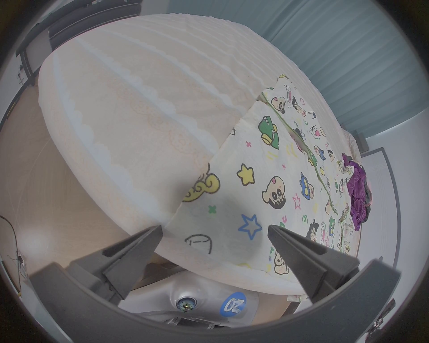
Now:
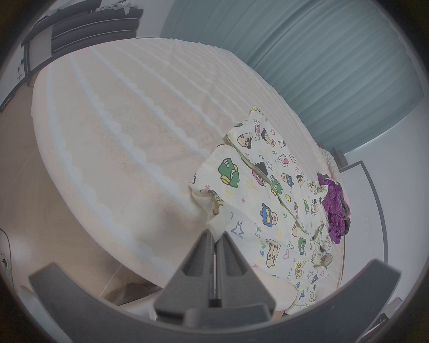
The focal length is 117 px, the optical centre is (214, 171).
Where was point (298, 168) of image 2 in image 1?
[328, 143]
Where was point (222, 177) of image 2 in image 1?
[262, 136]
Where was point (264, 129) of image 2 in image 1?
[294, 97]
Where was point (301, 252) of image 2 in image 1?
[330, 234]
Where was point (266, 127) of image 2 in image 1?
[295, 96]
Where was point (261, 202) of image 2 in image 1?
[300, 171]
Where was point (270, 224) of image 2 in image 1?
[308, 197]
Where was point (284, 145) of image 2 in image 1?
[314, 117]
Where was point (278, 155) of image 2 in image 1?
[310, 126]
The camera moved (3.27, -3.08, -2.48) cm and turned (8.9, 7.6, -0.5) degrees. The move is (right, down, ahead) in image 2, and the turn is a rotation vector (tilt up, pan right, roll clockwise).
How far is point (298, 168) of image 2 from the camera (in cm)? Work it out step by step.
In image 1: (328, 143)
Lens distortion: too large to triangulate
Depth ~ 36.1 cm
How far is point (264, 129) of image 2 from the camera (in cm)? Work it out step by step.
In image 1: (294, 97)
Lens distortion: too large to triangulate
Depth ~ 33.6 cm
